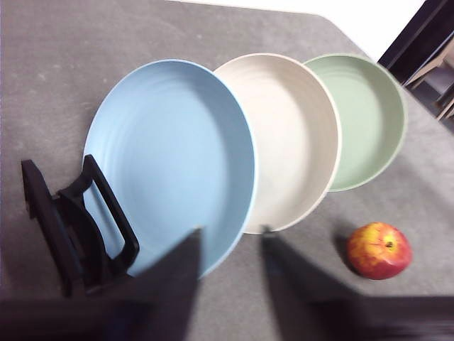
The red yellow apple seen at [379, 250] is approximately 7.7 centimetres in width.
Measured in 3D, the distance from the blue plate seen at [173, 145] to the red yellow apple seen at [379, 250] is 29.1 centimetres.
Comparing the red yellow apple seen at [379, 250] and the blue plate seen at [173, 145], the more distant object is the red yellow apple.
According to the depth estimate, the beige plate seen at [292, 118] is 35.7 centimetres from the camera.
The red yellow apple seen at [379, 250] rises 6.0 centimetres from the work surface.
